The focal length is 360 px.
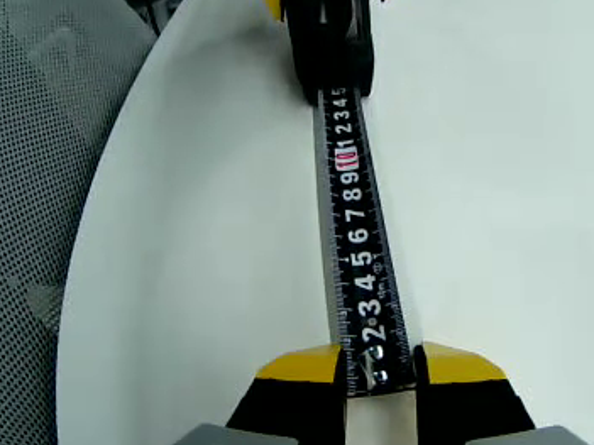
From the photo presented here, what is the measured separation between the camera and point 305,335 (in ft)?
0.456

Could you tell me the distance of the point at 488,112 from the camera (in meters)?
0.174

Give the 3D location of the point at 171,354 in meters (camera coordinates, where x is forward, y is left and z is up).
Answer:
(0.146, 0.057, -0.059)

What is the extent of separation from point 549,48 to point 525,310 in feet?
0.662

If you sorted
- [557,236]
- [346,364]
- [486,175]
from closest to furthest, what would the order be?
[346,364] < [557,236] < [486,175]

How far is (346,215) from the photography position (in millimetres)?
150

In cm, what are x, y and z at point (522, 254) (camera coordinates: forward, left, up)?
(13.3, -9.6, -1.6)

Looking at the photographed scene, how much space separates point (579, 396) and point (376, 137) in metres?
0.159

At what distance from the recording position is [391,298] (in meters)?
0.126

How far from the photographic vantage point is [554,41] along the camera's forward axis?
0.639 ft

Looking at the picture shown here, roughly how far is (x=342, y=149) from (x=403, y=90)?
0.211 feet

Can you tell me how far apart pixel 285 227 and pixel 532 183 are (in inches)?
4.80

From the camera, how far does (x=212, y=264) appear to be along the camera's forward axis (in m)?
0.164

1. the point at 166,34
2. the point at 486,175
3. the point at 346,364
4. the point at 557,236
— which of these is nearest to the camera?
the point at 346,364

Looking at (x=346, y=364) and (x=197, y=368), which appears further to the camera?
(x=197, y=368)

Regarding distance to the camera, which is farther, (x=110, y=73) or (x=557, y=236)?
(x=110, y=73)

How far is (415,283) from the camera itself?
0.139 m

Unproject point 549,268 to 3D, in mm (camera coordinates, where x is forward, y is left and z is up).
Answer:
(127, -106, -23)

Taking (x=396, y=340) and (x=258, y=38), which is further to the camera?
(x=258, y=38)

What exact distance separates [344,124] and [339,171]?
0.029 meters

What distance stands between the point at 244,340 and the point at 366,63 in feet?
0.489

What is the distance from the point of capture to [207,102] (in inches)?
8.81

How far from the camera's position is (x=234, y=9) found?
29.3cm
